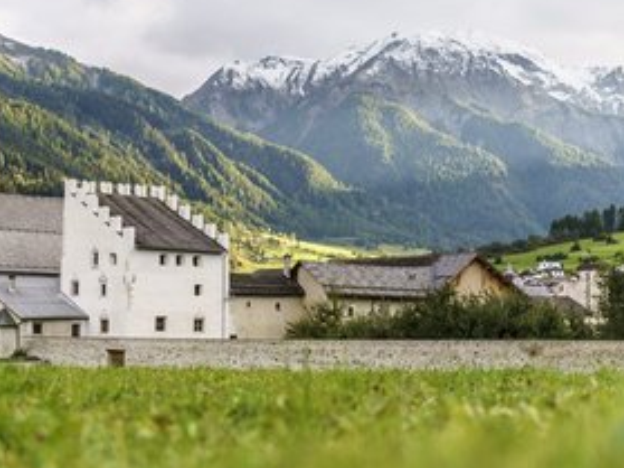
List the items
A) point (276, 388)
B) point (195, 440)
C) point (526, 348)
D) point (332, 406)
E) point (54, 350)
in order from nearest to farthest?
point (195, 440) < point (332, 406) < point (276, 388) < point (526, 348) < point (54, 350)

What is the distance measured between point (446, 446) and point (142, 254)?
72466mm

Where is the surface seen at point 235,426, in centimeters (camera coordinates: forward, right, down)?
(542, -34, 87)

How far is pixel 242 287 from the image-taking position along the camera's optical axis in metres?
79.9

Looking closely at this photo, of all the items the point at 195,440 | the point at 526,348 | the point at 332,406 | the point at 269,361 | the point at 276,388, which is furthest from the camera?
the point at 269,361

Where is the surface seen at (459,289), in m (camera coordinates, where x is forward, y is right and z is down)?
(81.04, 9.69, 3.71)

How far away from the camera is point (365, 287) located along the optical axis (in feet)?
260

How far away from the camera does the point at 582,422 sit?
4088mm

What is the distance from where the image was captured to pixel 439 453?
2.87 metres

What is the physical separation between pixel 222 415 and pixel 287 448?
2.32 metres

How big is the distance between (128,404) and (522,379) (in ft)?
20.0

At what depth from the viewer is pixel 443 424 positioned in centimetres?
469

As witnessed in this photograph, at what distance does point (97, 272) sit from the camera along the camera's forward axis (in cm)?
7554

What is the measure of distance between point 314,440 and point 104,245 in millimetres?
72194

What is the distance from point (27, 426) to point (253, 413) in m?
1.42

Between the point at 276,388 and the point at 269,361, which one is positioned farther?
the point at 269,361

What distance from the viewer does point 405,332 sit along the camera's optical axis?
6210cm

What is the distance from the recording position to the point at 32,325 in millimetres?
73848

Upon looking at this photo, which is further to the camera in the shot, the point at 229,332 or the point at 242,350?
the point at 229,332

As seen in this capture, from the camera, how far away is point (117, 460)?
12.9ft

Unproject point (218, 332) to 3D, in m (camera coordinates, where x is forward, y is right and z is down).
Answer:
(77.13, -6.03, 6.32)

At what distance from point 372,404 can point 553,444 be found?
3174mm

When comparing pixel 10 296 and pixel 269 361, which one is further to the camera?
pixel 10 296
